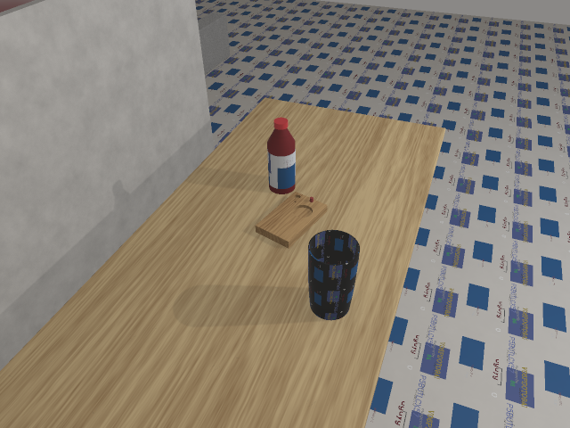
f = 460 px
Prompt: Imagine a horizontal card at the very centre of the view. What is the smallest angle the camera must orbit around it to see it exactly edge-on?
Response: 40°

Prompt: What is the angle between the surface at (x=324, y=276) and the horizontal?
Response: 89°

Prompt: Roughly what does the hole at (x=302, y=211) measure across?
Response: 4.2 centimetres

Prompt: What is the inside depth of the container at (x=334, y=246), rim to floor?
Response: 13.5 centimetres

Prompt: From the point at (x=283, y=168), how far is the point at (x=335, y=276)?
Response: 37.1 centimetres

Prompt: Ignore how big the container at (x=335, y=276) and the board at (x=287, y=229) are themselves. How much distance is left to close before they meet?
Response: 12.1 centimetres

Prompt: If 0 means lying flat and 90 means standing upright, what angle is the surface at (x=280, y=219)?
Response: 0°

